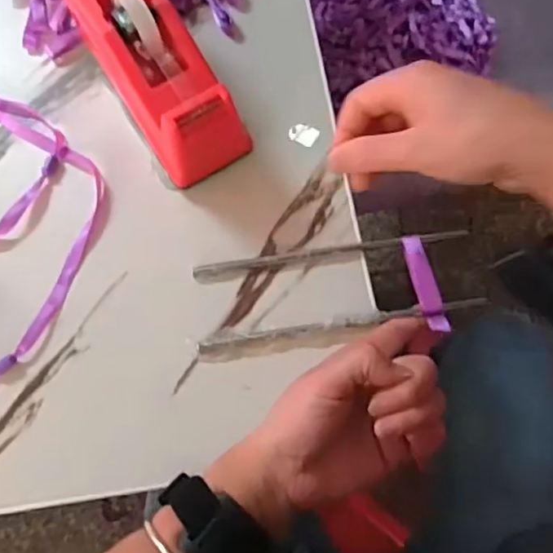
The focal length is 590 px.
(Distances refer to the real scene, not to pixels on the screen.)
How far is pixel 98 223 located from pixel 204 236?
0.074 meters

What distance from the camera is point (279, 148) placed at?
1.355 feet

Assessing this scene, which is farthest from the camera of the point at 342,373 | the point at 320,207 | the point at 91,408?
the point at 320,207

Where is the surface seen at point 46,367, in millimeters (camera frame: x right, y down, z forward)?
(-146, 57, 370)

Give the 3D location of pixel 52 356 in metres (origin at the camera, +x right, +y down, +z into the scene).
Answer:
(-0.142, 0.050, 0.372)

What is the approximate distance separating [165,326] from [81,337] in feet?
0.181

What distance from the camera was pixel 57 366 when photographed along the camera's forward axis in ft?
1.217

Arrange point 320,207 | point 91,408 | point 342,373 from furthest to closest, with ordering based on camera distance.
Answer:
1. point 320,207
2. point 91,408
3. point 342,373

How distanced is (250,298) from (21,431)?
16.2 centimetres

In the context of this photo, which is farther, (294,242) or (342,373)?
(294,242)

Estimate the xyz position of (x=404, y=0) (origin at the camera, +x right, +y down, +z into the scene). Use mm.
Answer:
(183, -394, 834)

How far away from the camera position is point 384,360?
1.017 ft

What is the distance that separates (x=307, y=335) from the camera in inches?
14.58

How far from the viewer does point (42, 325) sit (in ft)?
1.227

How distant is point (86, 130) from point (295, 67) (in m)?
0.161

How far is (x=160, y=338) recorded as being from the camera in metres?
0.373

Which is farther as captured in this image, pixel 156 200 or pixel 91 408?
pixel 156 200

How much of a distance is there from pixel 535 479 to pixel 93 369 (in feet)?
1.256

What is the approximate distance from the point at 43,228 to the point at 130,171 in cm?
7.1

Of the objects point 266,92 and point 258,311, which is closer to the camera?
point 258,311

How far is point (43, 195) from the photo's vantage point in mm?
406

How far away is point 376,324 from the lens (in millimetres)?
369

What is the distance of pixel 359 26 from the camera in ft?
2.670
